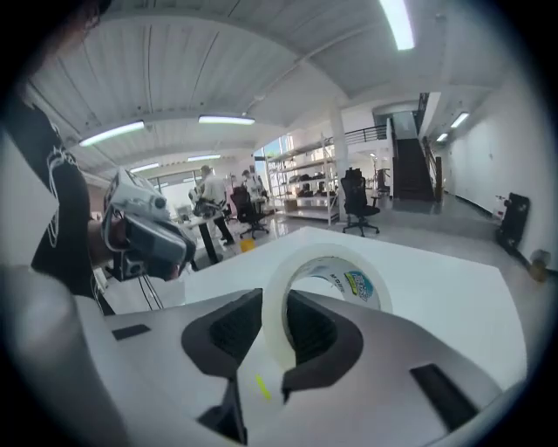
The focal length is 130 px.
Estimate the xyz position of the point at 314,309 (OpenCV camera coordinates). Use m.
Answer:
(0.020, 0.052, 0.072)

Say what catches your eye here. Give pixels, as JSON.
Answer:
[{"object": "tape", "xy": [331, 261]}]

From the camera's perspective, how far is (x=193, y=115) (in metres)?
1.056

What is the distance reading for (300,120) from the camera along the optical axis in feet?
5.498

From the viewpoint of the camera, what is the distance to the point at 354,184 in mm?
1296

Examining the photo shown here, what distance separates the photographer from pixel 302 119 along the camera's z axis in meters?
1.652

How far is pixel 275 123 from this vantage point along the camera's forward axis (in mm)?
1734

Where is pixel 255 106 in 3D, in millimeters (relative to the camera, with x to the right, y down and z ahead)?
(-327, -1415, 1238)

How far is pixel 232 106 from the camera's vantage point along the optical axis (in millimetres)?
1149

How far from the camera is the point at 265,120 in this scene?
5.222 ft

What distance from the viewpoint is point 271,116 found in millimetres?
1517
